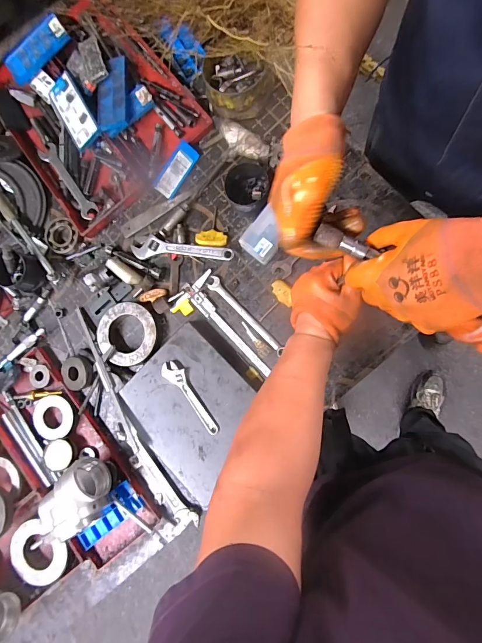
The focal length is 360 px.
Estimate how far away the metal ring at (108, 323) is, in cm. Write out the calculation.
Edges: (126, 301), (126, 367)
True size across the view ≈ 12.0 cm
Size in pixels = 367 - 301 = 66 px
Depth = focal length · true size / size in pixels = 360 · 12.0 / 66 = 65.5 cm
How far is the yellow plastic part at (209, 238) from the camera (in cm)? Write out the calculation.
Edges: (194, 237), (228, 239)
True size across the view ≈ 6.0 cm
Size in pixels = √((228 - 194)² + (239 - 237)²) = 34 px
Depth = focal length · true size / size in pixels = 360 · 6.0 / 34 = 63.5 cm
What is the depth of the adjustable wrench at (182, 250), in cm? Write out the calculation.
Edges: (130, 248), (231, 249)
True size across the view ≈ 18.4 cm
Size in pixels = √((231 - 130)² + (249 - 248)²) = 101 px
Depth = focal length · true size / size in pixels = 360 · 18.4 / 101 = 65.6 cm
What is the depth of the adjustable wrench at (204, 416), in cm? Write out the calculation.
Edges: (164, 363), (219, 430)
True size across the view ≈ 14.8 cm
Size in pixels = √((219 - 164)² + (430 - 363)²) = 87 px
Depth = focal length · true size / size in pixels = 360 · 14.8 / 87 = 61.2 cm
